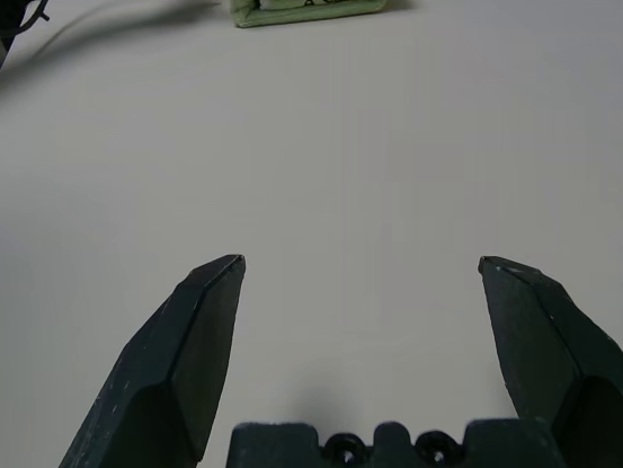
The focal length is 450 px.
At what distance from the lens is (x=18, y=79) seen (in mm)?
388

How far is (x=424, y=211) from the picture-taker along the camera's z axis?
22.5 cm

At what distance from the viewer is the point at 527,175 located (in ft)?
0.811

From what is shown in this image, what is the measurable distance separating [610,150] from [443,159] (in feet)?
0.337

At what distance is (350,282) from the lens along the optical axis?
19.5 centimetres

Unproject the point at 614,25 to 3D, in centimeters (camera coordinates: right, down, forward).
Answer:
(28.8, -19.8, 41.5)

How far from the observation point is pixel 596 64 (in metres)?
0.353

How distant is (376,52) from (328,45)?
4.7 cm

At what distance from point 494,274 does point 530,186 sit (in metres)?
0.147

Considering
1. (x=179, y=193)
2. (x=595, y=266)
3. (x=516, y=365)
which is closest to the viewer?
(x=516, y=365)

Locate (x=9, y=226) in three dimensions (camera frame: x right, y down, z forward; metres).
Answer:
(-0.163, -0.004, 0.239)

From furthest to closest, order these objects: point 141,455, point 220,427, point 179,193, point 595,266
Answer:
point 179,193
point 595,266
point 220,427
point 141,455

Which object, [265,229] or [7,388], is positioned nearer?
[7,388]

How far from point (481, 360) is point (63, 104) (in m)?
0.349

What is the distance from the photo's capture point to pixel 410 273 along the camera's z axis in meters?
0.197

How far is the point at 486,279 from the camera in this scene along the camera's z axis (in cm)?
12.0

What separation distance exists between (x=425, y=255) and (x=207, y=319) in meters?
0.131

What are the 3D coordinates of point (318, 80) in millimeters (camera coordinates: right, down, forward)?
(6, -121, 349)

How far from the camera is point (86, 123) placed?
1.052ft

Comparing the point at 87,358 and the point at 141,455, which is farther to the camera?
the point at 87,358

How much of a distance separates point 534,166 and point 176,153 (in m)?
0.218

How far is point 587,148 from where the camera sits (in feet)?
0.872
